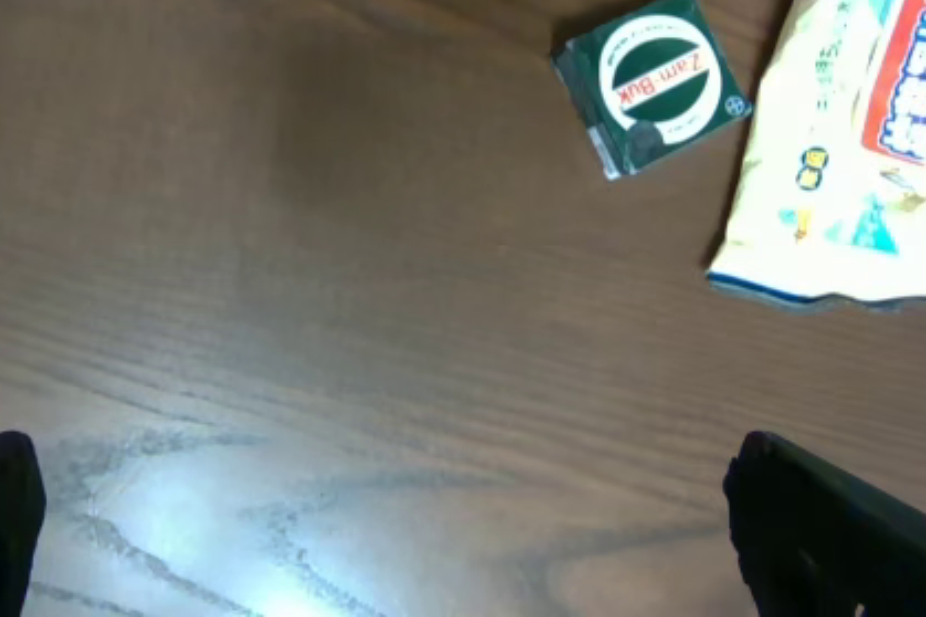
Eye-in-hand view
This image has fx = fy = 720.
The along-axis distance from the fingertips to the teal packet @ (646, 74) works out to 9.1 inches.
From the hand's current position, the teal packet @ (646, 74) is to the right.
